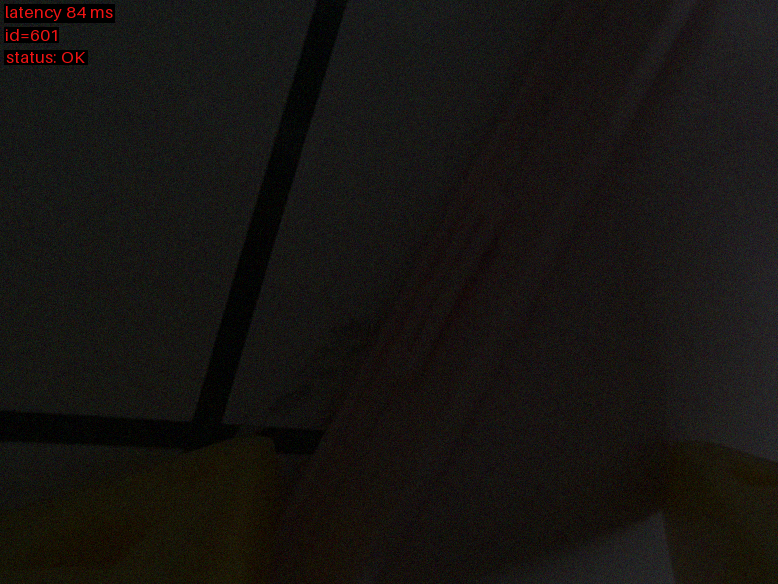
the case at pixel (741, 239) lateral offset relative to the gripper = right by 3.7 cm
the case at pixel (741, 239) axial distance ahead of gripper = 1.3 cm
